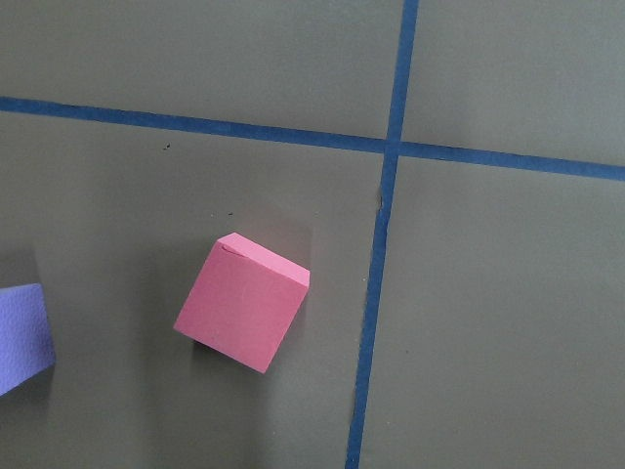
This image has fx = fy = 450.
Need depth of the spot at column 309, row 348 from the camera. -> Estimated at 33.3 cm.
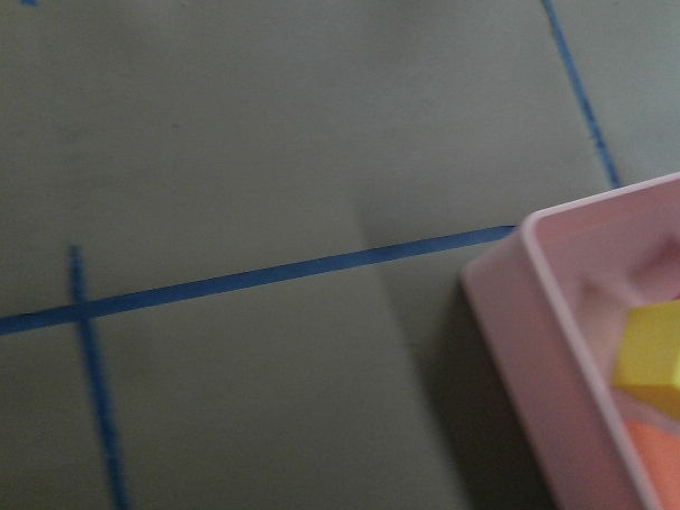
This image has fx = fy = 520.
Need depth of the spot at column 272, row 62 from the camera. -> Estimated at 37.1 cm.
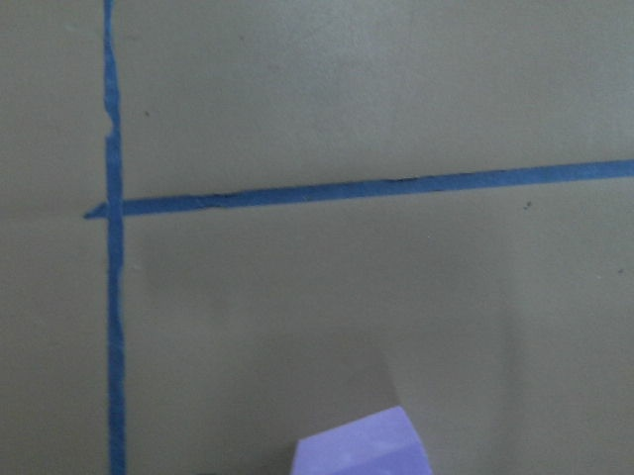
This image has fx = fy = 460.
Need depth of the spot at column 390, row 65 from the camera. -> Estimated at 27.9 cm.
